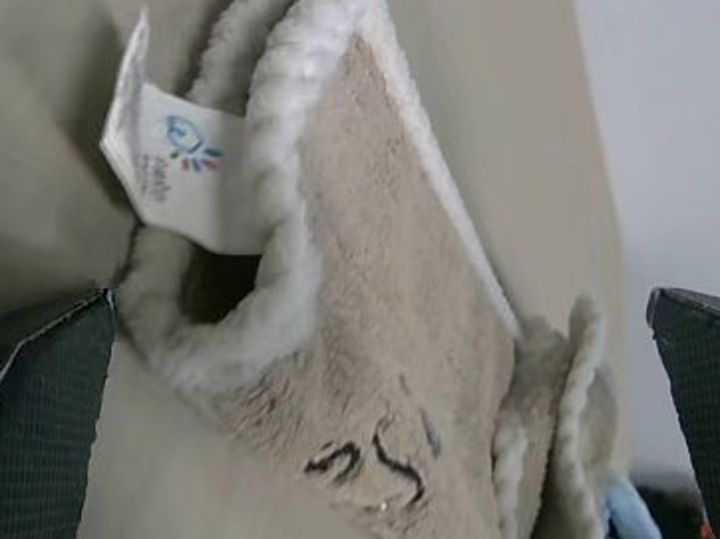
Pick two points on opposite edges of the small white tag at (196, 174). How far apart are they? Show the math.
Real size ≈ 2.8 cm
Edges: (116, 84), (259, 244)
Size in pixels = √((259 - 116)² + (244 - 84)²) = 215 px
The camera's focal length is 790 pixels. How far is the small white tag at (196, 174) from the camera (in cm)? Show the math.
Distance = focal length · real size / size in pixels = 790 · 2.8 / 215 = 10.3 cm
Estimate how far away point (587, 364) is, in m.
0.26
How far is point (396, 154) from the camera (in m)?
0.16
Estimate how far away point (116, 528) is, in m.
0.10
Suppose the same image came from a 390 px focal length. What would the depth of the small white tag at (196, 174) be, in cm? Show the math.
Distance = focal length · real size / size in pixels = 390 · 2.8 / 215 = 5.1 cm
